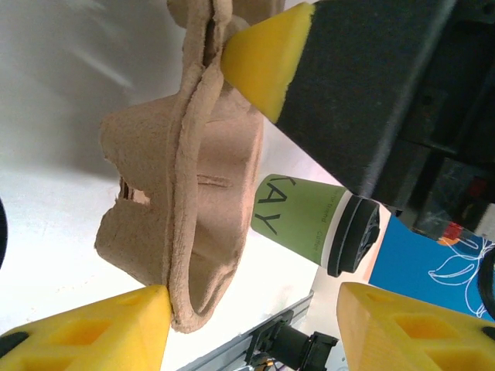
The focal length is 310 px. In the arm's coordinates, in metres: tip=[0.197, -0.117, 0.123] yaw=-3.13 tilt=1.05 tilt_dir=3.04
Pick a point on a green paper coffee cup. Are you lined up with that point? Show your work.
Green paper coffee cup: pixel (327, 224)
Where the gripper would land if lowered vertically: (49, 201)
Gap right in the image ≈ 0.155 m
Gap up in the image ≈ -0.086 m
Image right, in the arm's axes = (cos(yaw), sin(yaw)) = (cos(-3.13), sin(-3.13)) = (-1.000, -0.012)
Image up, in the arm's axes = (-sin(yaw), cos(yaw)) = (0.012, -1.000)
Move = gap right * image right + gap up * image up = 0.155 * (-1.000, -0.012) + (-0.086) * (0.012, -1.000) = (-0.156, 0.084) m
New position = tip + move = (0.197, -0.117) + (-0.156, 0.084) = (0.041, -0.033) m
Distance to move = sqrt((-0.156)^2 + 0.084^2) = 0.177 m
Lined up (within 0.02 m)? 0.177 >= 0.02, so no
